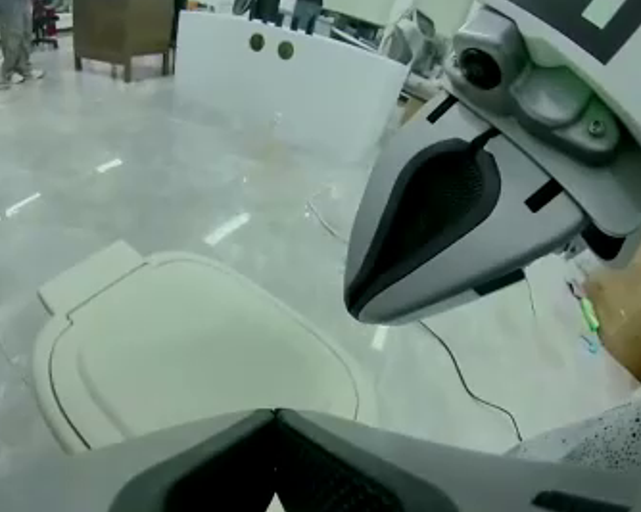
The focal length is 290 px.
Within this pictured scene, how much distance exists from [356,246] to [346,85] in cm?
168.0

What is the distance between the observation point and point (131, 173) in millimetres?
1000

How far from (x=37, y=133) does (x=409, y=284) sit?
5.962 ft

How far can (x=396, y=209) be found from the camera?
0.15m

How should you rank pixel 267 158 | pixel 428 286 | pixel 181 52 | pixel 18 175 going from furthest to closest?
pixel 181 52 → pixel 267 158 → pixel 18 175 → pixel 428 286

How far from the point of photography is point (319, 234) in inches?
43.13

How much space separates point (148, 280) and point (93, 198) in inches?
35.22

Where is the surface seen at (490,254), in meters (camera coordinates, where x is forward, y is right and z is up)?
(0.106, 0.065, 0.001)

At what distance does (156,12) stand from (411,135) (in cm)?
270.0

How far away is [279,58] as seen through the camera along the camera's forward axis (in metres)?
1.57

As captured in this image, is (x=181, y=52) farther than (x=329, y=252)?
Yes

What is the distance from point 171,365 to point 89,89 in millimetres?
2452

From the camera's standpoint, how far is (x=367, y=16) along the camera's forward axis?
13.149ft

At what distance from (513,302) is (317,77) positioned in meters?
1.54

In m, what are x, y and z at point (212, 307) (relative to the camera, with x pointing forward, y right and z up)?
(0.243, -0.095, -0.046)

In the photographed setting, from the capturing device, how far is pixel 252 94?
173.3 centimetres

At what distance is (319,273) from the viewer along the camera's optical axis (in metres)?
0.94

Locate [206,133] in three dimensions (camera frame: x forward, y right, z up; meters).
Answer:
(1.455, -0.606, 0.683)

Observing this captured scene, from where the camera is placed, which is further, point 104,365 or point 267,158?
point 267,158

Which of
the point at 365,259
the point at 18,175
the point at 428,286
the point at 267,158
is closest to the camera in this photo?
the point at 428,286

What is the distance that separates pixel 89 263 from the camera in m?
0.23

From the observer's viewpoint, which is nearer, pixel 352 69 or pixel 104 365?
pixel 104 365

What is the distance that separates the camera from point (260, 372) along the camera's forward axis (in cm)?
21.6
